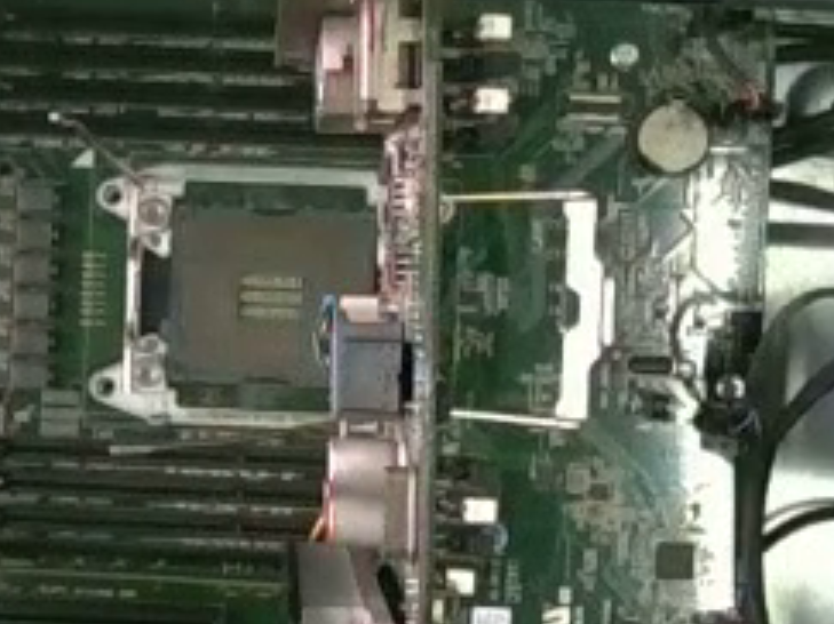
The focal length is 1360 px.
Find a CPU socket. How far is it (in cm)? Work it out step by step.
Pixel: (238, 248)
Opposite edges: (230, 423), (237, 166)
Apparent span = √((237 − 230)² + (423 − 166)²) = 257 px
Real span ≈ 7.5 cm
Depth = focal length × real span / apparent span = 1360 × 7.5 / 257 = 39.7 cm
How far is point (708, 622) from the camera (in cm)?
39.3
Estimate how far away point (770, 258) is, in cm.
39.9
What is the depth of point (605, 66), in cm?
39.0
